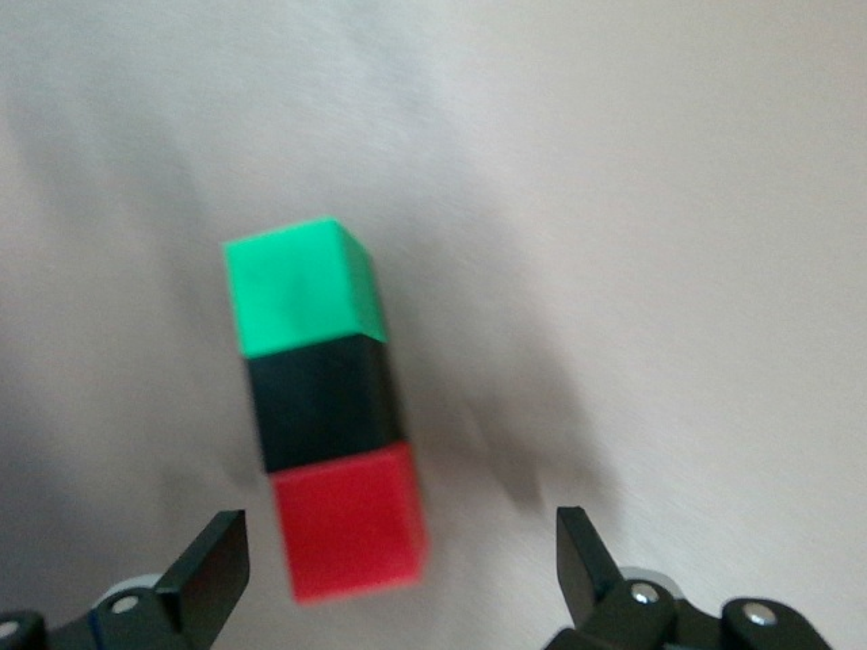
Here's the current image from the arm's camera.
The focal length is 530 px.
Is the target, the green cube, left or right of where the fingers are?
Left
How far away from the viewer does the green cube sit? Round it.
Approx. 6 inches
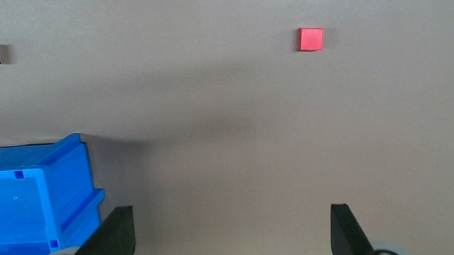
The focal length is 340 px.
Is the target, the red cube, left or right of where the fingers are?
Right
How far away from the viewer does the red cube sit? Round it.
Approx. 21 inches
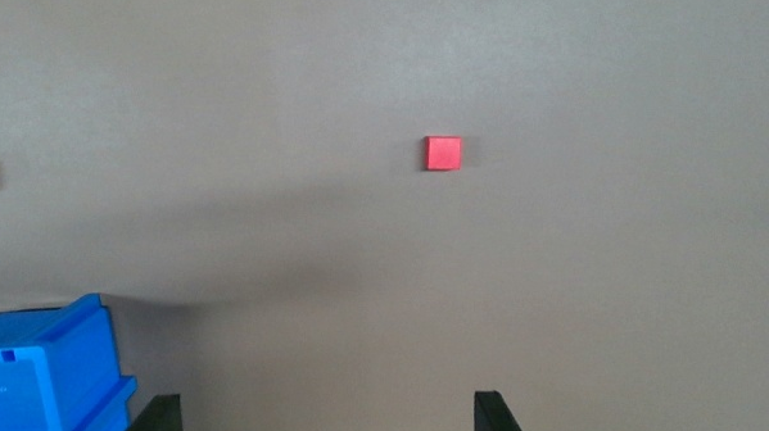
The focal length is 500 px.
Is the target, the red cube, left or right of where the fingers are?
Right
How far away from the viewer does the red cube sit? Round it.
Approx. 21 inches
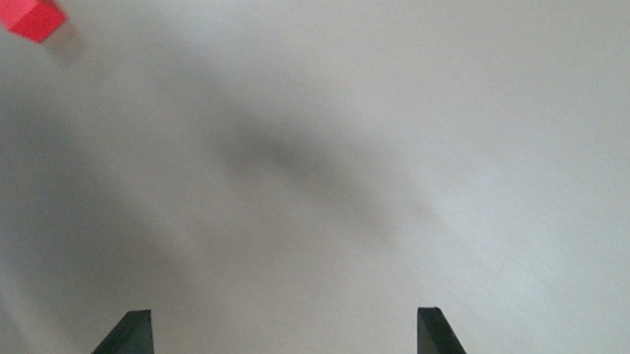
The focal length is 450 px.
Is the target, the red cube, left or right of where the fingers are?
Left
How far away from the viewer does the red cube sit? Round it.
Approx. 14 inches
